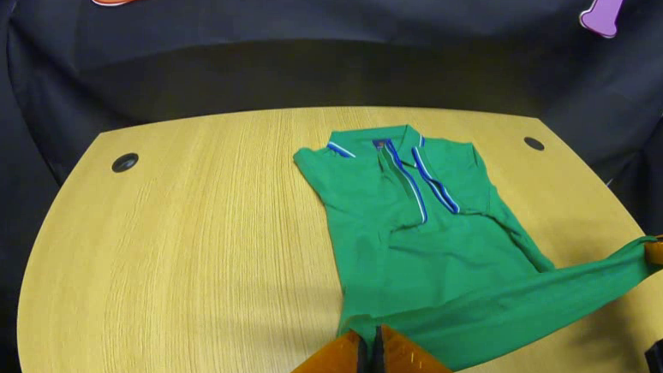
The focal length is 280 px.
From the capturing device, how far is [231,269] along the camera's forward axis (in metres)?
0.245

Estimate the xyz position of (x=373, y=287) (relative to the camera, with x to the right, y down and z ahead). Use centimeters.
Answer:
(3.6, 10.4, 23.2)

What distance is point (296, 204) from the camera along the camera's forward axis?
306mm

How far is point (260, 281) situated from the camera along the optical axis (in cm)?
23.8

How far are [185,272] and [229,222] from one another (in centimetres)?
7.9

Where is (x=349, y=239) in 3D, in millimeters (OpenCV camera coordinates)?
(17, 61, 270)

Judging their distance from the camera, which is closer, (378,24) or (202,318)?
(202,318)

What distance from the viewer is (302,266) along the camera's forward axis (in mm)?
251

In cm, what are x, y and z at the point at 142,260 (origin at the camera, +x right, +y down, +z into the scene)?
(-22.0, 8.1, 24.7)

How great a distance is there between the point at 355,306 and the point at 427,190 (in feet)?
0.605

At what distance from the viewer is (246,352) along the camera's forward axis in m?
0.187

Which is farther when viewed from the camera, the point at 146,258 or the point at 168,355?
the point at 146,258

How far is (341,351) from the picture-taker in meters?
0.105

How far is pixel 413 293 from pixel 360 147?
231mm

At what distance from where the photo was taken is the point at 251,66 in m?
0.360

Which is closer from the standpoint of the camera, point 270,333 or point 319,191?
point 270,333

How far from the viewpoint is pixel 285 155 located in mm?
368

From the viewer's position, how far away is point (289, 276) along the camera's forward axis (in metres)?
0.242

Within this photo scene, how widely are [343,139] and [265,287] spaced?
0.248m

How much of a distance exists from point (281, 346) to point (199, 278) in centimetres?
11.2

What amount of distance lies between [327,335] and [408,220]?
161 mm
